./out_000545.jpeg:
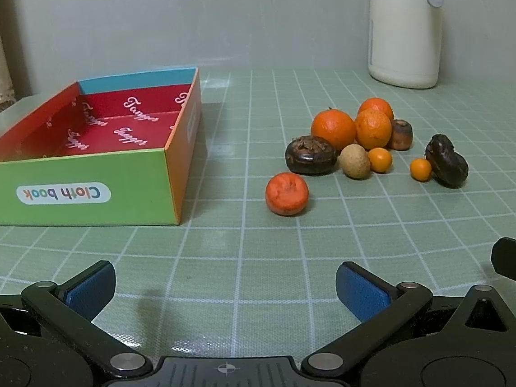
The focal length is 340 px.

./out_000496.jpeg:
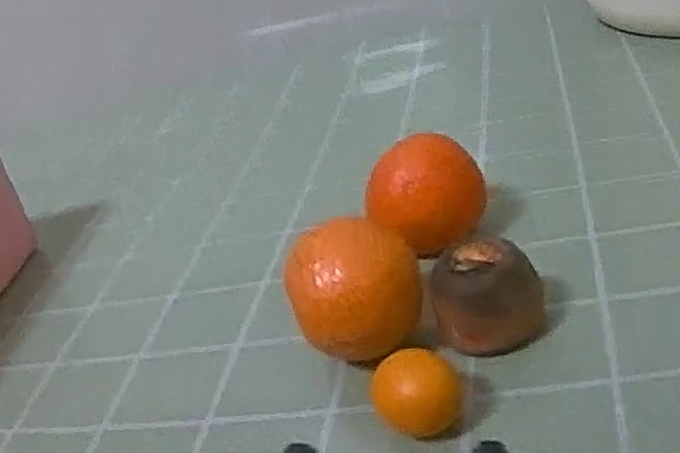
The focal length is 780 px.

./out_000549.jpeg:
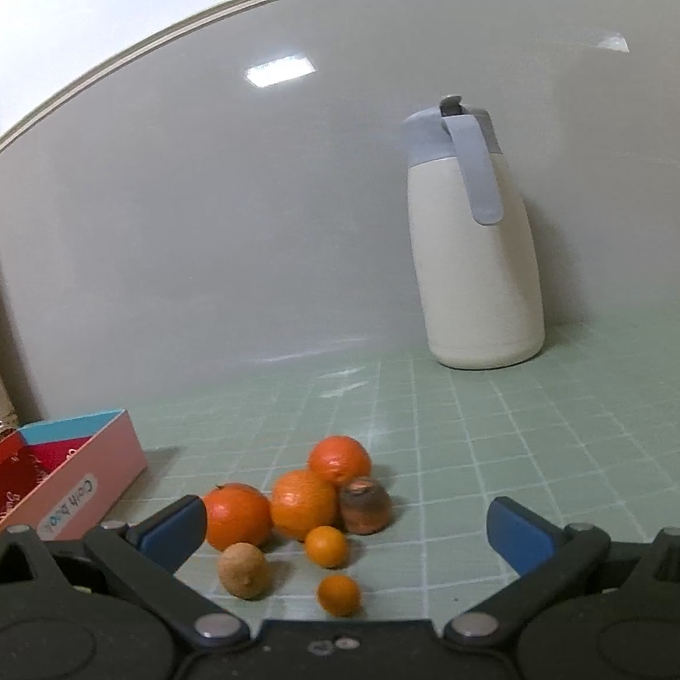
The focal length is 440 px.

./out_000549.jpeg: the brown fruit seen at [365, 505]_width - 0.028 m.
